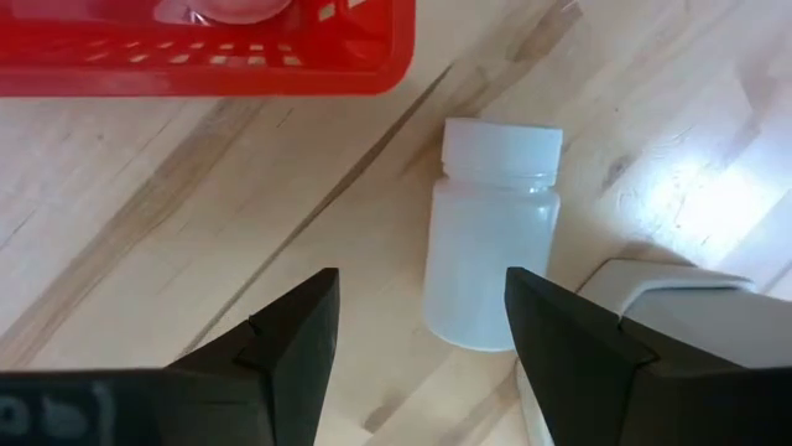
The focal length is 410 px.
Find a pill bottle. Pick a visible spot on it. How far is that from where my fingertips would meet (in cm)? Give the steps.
Where the fingertips would meet: at (432, 289), depth ≈ 10.9 cm
Pill bottle: at (490, 229), depth ≈ 11.8 cm
Ahead = object depth - fingertip depth = 11.8 - 10.9 = 0.9 cm
Right of the fingertips ≈ 1.8 cm
Down from the fingertips ≈ -1.6 cm
Distance = sqrt(ahead^2 + right^2 + down^2) = sqrt(0.9^2 + 1.8^2 + (-1.6)^2) = 2.6 cm
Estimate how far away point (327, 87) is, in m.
0.07
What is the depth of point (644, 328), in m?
0.07
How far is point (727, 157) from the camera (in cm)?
18.8
